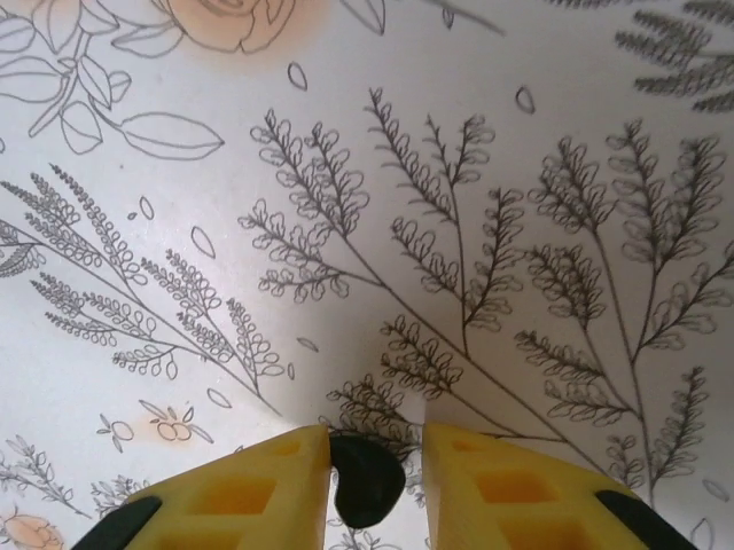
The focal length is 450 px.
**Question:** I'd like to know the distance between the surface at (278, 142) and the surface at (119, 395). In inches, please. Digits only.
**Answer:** 2.9

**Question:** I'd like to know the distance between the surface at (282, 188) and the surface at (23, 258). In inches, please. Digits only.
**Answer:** 2.5

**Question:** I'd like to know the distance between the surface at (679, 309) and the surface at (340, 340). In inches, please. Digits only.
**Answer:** 2.4

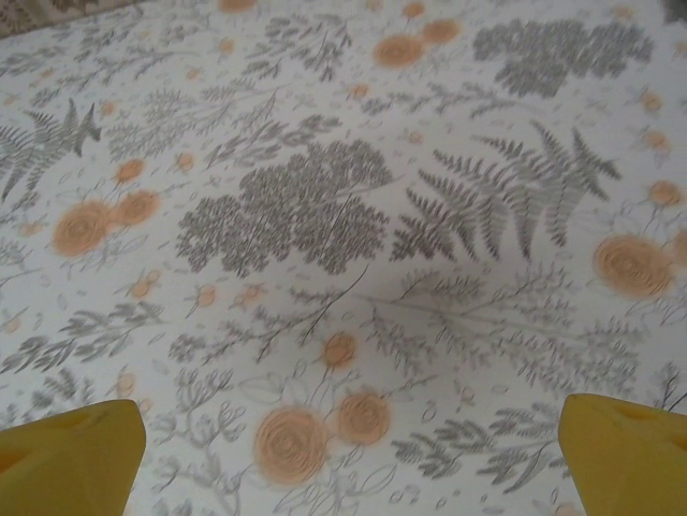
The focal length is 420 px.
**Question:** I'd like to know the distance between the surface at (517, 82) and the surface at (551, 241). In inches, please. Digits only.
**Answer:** 5.4

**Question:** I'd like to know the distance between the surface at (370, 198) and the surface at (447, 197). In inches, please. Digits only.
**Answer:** 2.0

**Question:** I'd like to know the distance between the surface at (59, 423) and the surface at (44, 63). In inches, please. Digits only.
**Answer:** 18.1

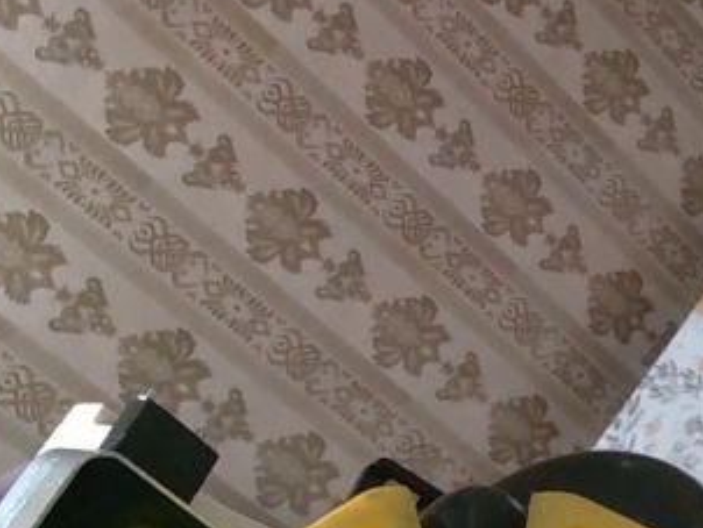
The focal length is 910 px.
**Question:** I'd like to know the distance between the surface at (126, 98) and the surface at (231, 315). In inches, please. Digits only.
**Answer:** 7.1

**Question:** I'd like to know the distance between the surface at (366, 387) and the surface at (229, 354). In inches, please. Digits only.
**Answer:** 4.5

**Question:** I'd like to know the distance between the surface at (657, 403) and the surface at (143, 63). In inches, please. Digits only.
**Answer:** 18.4

